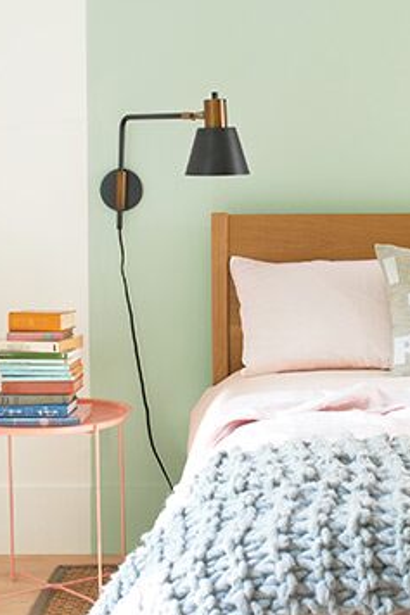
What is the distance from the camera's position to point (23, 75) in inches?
141

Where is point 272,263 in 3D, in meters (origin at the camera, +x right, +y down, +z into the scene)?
(0.20, -0.13, 3.47)

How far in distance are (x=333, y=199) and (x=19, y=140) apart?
979 millimetres

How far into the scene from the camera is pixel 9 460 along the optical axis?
11.3ft

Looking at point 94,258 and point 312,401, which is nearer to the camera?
point 312,401

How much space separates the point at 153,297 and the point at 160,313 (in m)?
0.05

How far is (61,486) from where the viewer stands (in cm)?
367

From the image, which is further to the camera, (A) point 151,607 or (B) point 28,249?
(B) point 28,249

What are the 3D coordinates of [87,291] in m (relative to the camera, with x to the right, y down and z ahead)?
(-0.36, -0.05, 3.62)

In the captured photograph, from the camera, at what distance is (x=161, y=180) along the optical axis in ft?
11.8

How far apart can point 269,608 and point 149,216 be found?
212 cm

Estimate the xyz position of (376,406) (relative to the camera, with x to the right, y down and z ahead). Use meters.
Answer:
(0.38, 0.22, 2.60)

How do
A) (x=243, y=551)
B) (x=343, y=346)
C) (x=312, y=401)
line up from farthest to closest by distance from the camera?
(x=343, y=346)
(x=312, y=401)
(x=243, y=551)

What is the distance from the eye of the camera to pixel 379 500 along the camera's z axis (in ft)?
5.87

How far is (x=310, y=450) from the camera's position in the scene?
6.82 feet

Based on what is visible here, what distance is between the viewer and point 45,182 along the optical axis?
359 centimetres

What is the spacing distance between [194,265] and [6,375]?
2.35ft

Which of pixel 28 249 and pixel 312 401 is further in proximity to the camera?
pixel 28 249

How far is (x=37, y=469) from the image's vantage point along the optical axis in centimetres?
367

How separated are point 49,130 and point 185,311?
70 cm

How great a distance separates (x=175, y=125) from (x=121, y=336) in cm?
67

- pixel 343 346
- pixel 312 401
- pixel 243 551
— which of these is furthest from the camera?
pixel 343 346

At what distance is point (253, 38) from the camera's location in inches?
140
